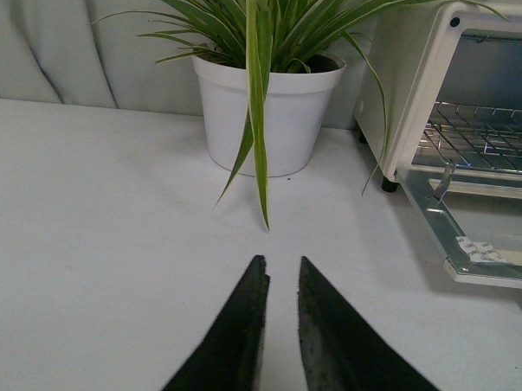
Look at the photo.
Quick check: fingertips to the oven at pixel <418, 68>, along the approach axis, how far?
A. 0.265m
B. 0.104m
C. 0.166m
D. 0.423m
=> A
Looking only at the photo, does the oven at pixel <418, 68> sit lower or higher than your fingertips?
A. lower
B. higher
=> B
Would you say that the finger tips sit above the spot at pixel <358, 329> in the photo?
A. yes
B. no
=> A
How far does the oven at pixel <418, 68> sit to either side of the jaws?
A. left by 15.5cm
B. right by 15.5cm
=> B
